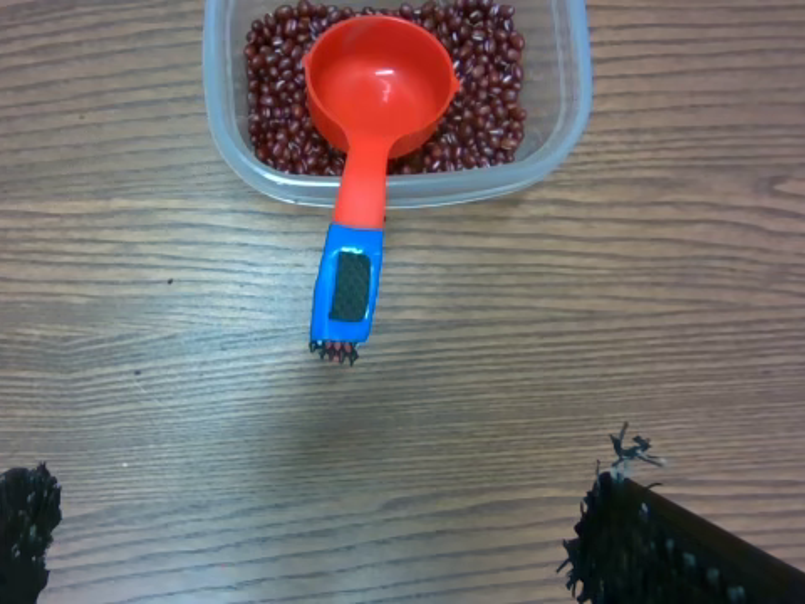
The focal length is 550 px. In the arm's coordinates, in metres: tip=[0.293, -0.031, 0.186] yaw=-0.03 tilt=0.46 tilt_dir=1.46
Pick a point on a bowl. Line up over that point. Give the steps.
Bowl: at (547, 99)
Going straight down, the gripper lands at: (310, 375)
Error right in the image ~ 0.104 m
Error up in the image ~ 0.129 m
Image right, in the arm's axes = (cos(yaw), sin(yaw)) = (cos(-0.03), sin(-0.03)) = (1.000, -0.030)
Image up, in the arm's axes = (-sin(yaw), cos(yaw)) = (0.030, 1.000)
Move = error right * image right + error up * image up = 0.104 * (1.000, -0.030) + 0.129 * (0.030, 1.000) = (0.108, 0.126) m
New position = tip + move = (0.293, -0.031) + (0.108, 0.126) = (0.401, 0.095) m
Length of the move = sqrt(0.108**2 + 0.126**2) = 0.166 m
Lined up already (within 0.02 m)? 0.166 >= 0.02, so no
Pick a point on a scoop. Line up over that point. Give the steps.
Scoop: at (383, 84)
Going straight down, the gripper lands at: (310, 375)
Error right in the image ~ 0.033 m
Error up in the image ~ 0.142 m
Image right, in the arm's axes = (cos(yaw), sin(yaw)) = (cos(-0.03), sin(-0.03)) = (1.000, -0.030)
Image up, in the arm's axes = (-sin(yaw), cos(yaw)) = (0.030, 1.000)
Move = error right * image right + error up * image up = 0.033 * (1.000, -0.030) + 0.142 * (0.030, 1.000) = (0.037, 0.141) m
New position = tip + move = (0.293, -0.031) + (0.037, 0.141) = (0.330, 0.110) m
Length of the move = sqrt(0.037**2 + 0.141**2) = 0.146 m
Lined up already (within 0.02 m)? 0.146 >= 0.02, so no
